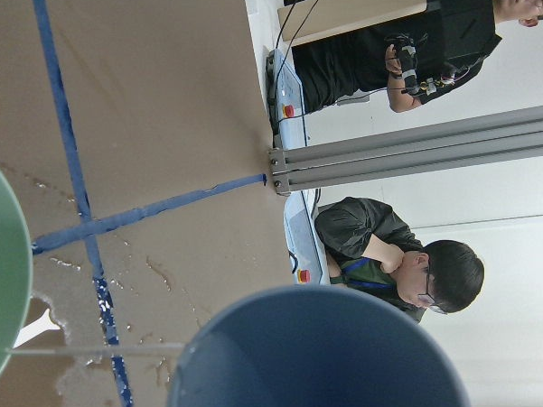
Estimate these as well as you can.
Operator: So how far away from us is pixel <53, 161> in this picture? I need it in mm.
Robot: Roughly 249 millimeters.
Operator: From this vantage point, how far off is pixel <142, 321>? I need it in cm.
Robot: 30.6 centimeters.
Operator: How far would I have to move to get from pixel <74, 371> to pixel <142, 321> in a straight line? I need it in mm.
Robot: It comes to 67 millimeters.
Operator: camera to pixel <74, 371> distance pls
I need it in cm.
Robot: That's 24.3 centimeters.
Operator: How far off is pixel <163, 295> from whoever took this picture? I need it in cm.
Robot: Pixel <163, 295> sits about 33.6 centimeters away.
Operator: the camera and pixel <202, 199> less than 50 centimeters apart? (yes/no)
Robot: Yes.
